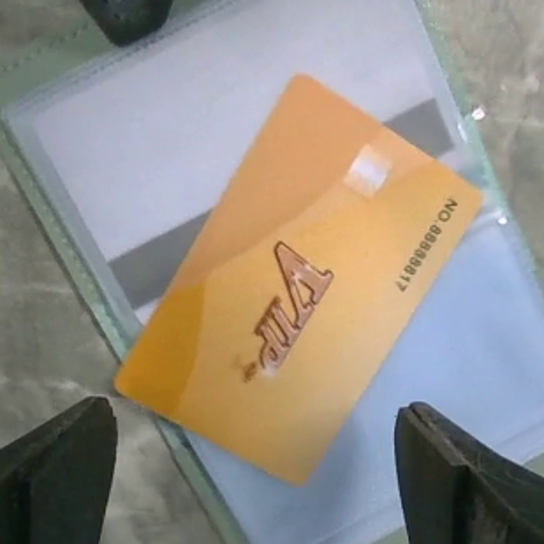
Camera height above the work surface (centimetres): 17
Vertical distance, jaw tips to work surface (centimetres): 3
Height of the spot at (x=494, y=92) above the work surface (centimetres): 0
